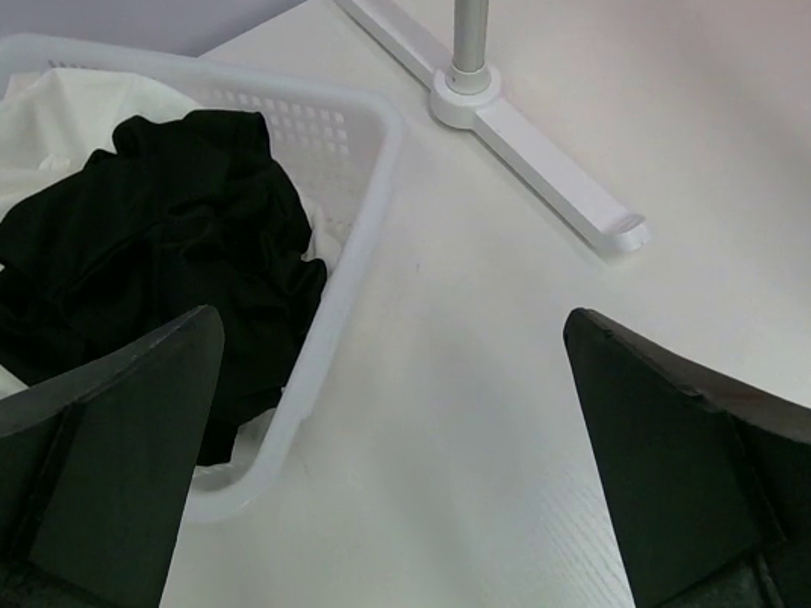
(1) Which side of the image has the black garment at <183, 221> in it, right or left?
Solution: left
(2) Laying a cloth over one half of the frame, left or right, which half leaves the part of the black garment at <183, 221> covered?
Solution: left
